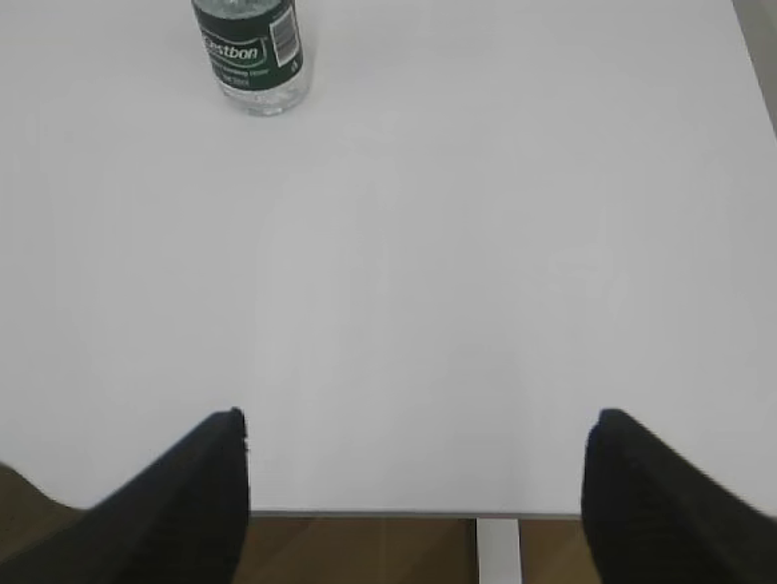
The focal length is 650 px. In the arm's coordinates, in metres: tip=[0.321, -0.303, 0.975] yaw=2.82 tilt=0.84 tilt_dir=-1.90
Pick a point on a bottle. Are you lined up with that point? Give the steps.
Bottle: pixel (252, 43)
Going straight down, the gripper lands at: (402, 570)
Error right in the image: about -0.092 m
Error up in the image: about 0.288 m
Image right, in the arm's axes = (cos(yaw), sin(yaw)) = (cos(2.82), sin(2.82)) = (-0.949, 0.316)
Image up, in the arm's axes = (-sin(yaw), cos(yaw)) = (-0.316, -0.949)
Move = error right * image right + error up * image up = -0.092 * (-0.949, 0.316) + 0.288 * (-0.316, -0.949) = (-0.004, -0.302) m
New position = tip + move = (0.321, -0.303) + (-0.004, -0.302) = (0.317, -0.605) m
Length of the move = sqrt((-0.004)^2 + (-0.302)^2) = 0.302 m
Lined up (within 0.02 m)? 0.302 >= 0.02, so no
